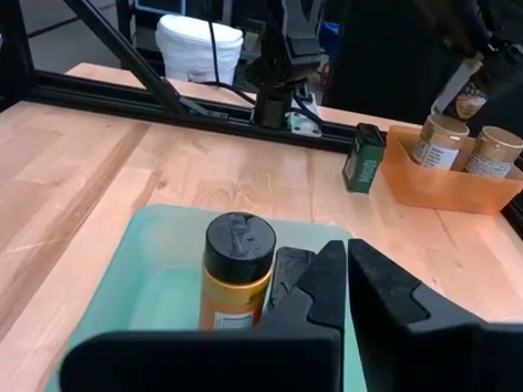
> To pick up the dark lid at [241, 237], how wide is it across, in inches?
1.6 in
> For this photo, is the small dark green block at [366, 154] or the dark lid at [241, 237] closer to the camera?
The dark lid
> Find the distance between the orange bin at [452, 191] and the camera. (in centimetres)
48.6 cm
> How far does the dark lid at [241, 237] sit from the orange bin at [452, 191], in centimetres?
35.5 cm
